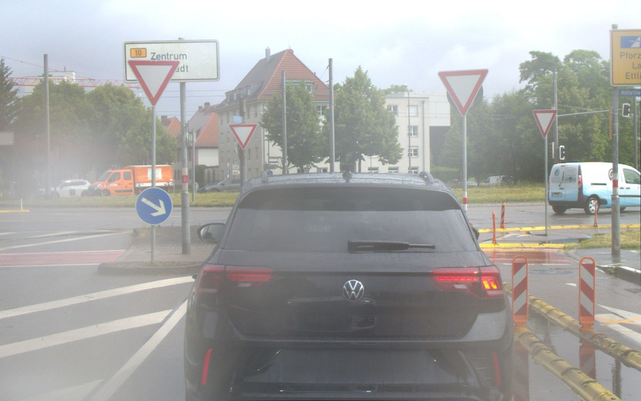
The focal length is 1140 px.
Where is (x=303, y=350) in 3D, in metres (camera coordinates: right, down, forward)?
(-0.07, 0.76, 5.67)

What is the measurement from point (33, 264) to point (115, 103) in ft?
11.5

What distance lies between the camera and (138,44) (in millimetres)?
22171

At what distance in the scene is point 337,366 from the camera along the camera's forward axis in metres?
5.62

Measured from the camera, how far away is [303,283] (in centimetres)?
569

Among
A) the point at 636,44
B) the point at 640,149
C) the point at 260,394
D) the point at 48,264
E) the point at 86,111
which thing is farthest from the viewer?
the point at 636,44

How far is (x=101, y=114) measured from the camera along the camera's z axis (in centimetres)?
2211

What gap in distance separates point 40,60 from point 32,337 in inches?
448

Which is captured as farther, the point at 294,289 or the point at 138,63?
the point at 138,63

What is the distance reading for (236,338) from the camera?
18.8 feet

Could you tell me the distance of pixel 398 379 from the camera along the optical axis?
5558 mm

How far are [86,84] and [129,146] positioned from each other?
14.6 ft

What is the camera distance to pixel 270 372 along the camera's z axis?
567 centimetres

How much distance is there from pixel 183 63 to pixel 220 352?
55.8 ft

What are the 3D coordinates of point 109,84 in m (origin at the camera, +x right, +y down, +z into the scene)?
(-4.05, -2.16, 22.18)

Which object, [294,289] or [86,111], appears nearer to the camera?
[294,289]

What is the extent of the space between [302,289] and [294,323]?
0.57 feet

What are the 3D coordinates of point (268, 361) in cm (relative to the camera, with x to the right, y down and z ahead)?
(-24, 81, 565)

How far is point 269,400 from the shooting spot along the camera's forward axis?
568 cm

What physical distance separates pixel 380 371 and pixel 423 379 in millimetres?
213

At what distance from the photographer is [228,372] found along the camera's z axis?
569 cm

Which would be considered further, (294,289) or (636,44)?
(636,44)

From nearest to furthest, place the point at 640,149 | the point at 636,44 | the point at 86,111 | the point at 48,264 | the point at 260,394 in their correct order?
the point at 260,394 < the point at 640,149 < the point at 86,111 < the point at 48,264 < the point at 636,44
